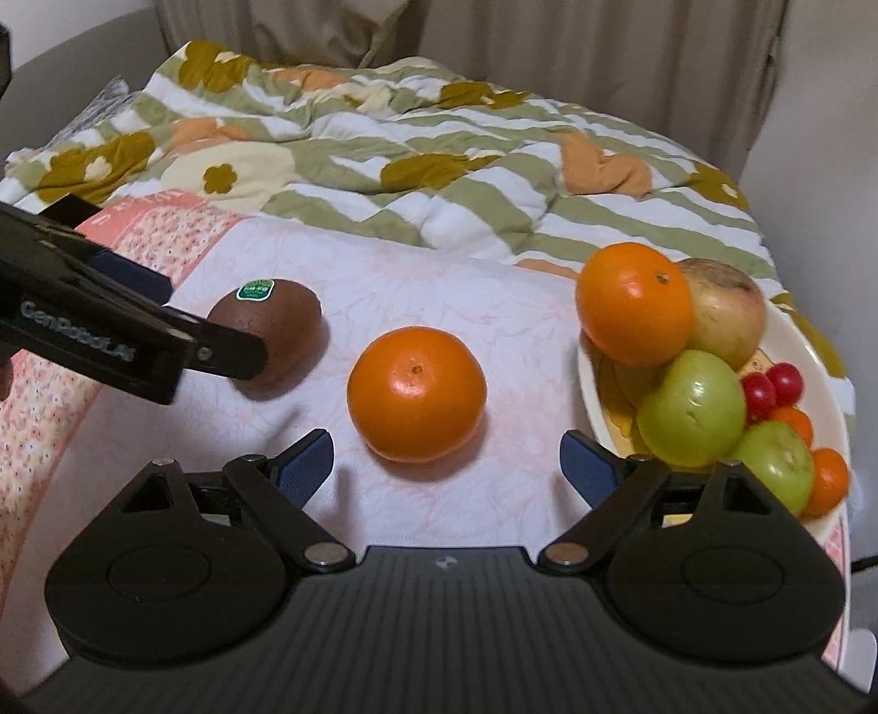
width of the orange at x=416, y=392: 5.7 centimeters
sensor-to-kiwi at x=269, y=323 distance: 18.1 centimeters
